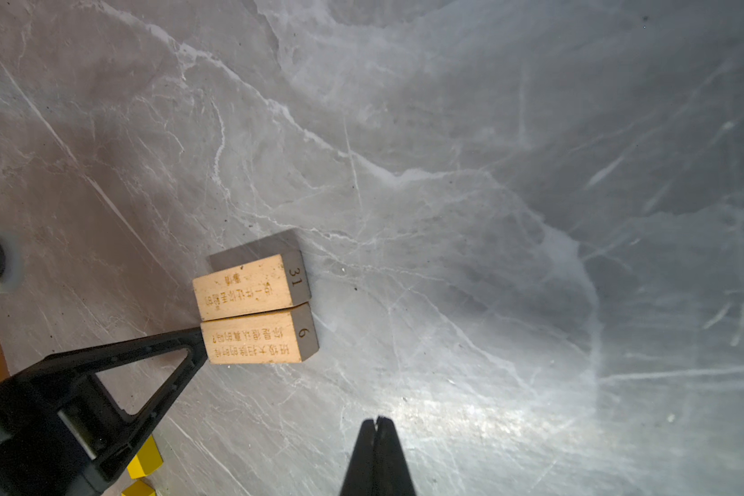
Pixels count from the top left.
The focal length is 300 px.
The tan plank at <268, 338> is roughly 2.5cm across.
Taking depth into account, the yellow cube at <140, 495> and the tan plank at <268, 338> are 26.3cm apart.
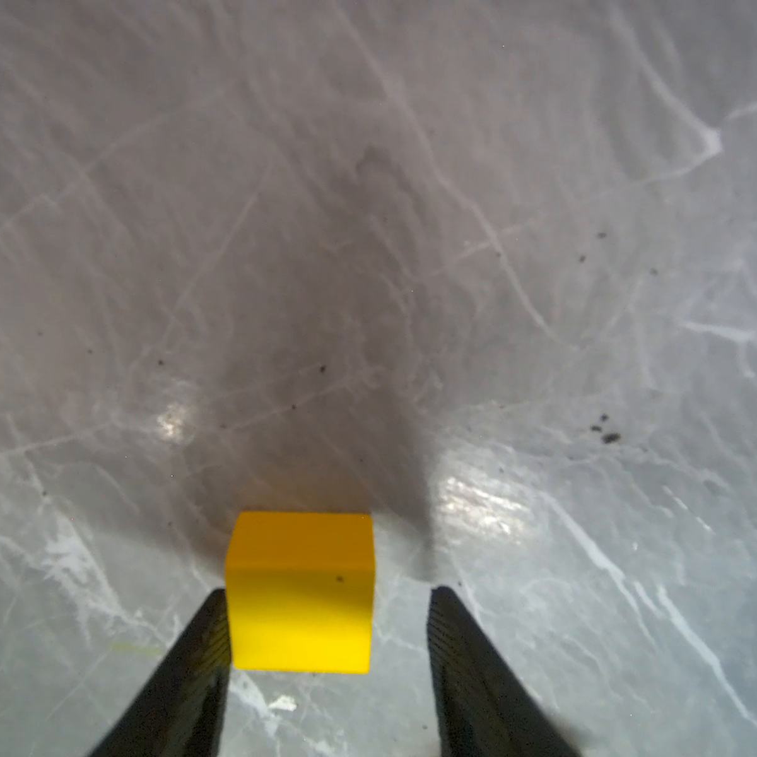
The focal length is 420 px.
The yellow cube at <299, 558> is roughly 2.9cm across.
